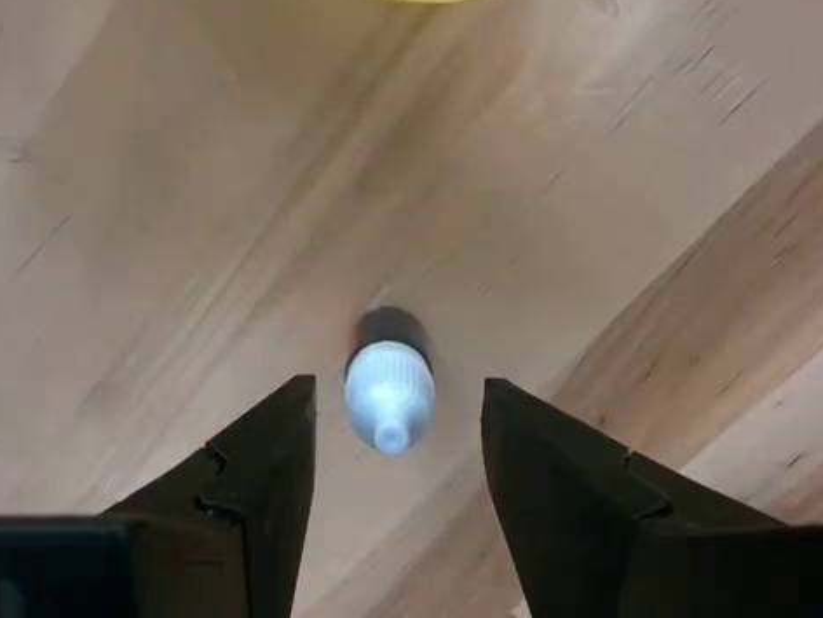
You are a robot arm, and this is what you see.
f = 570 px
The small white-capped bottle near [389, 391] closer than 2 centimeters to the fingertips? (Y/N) Y
